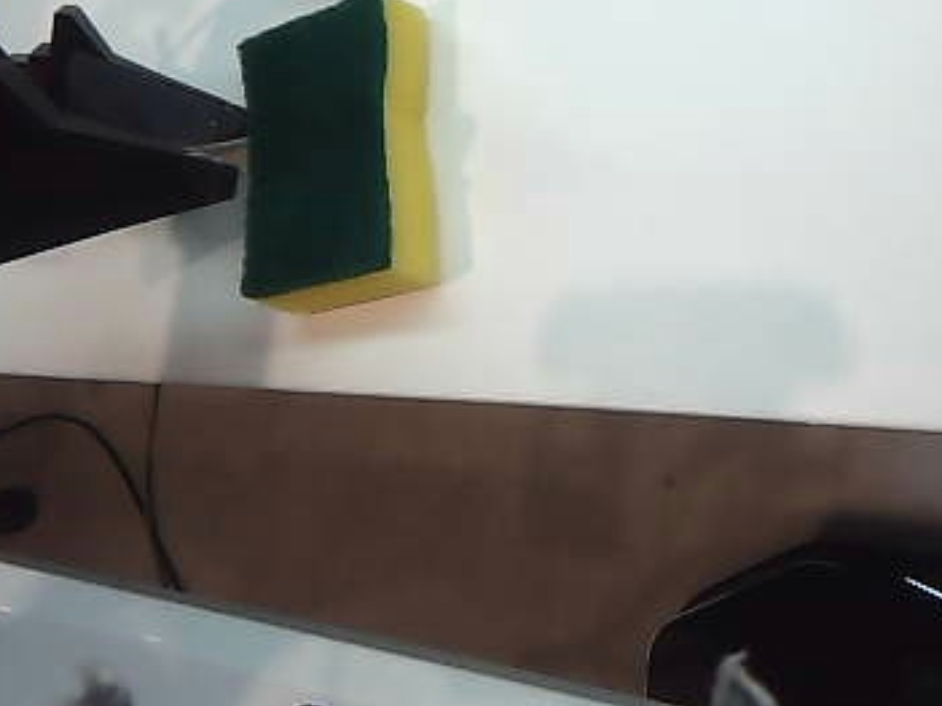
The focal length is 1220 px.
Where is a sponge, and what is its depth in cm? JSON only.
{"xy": [339, 186], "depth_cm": 42.3}
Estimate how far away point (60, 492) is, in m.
1.79
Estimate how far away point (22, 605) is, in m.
0.54
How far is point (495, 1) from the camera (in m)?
0.43
